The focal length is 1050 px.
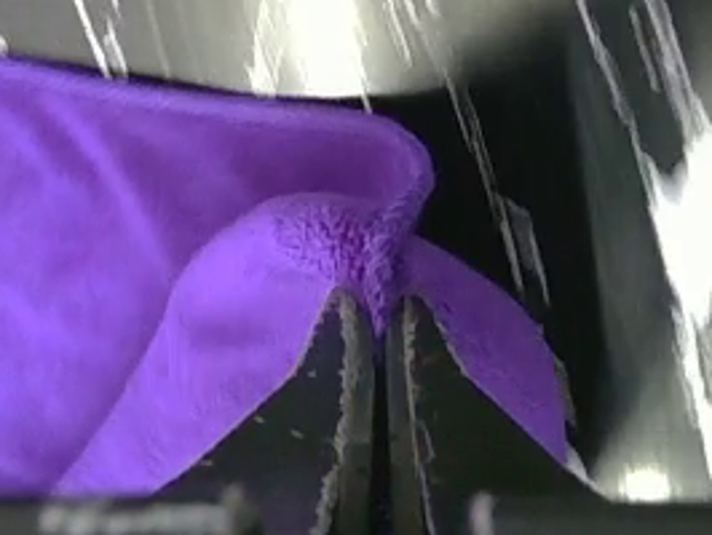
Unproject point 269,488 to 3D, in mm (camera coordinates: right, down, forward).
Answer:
(-6, 17, 81)

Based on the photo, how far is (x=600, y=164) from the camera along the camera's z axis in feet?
0.661

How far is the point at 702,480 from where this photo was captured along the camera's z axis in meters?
0.228

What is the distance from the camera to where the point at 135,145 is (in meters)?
0.267

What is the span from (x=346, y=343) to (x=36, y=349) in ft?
0.787

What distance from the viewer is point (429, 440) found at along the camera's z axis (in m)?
0.091

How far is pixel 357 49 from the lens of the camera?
218 millimetres

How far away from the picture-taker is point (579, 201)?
20.8 cm

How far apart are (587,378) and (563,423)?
0.041 ft

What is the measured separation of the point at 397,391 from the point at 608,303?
0.123 meters

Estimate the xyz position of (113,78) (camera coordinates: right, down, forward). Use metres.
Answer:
(-0.061, -0.047, 0.262)

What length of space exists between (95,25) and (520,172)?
4.50 inches

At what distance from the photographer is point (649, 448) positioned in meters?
0.232

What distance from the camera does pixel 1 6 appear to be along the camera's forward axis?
271 mm

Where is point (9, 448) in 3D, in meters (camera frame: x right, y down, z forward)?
(-0.119, 0.062, 0.372)

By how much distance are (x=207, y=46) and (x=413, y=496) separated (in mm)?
176

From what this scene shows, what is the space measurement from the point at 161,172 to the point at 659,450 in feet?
0.449

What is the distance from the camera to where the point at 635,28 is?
0.601ft
